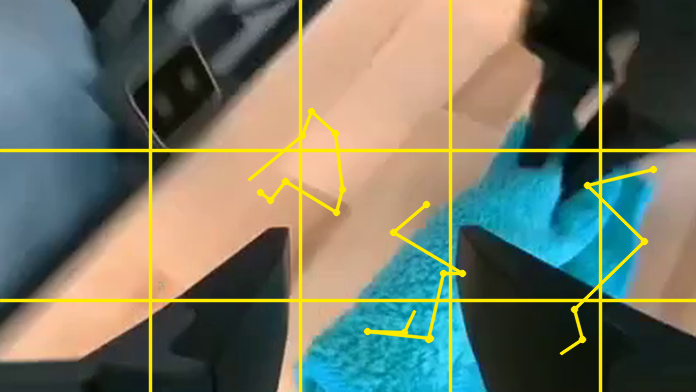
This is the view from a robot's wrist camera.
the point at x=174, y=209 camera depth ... 0.260 metres.
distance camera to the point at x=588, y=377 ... 0.065 metres.
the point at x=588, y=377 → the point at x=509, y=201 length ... 0.133 metres.
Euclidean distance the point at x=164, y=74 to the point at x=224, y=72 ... 0.050 metres.
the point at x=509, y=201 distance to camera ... 0.193 metres.
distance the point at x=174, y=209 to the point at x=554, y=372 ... 0.219 metres.
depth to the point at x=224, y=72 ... 0.289 metres.
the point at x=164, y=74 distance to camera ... 0.243 metres.
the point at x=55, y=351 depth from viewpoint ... 0.226 metres.
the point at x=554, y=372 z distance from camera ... 0.072 metres.
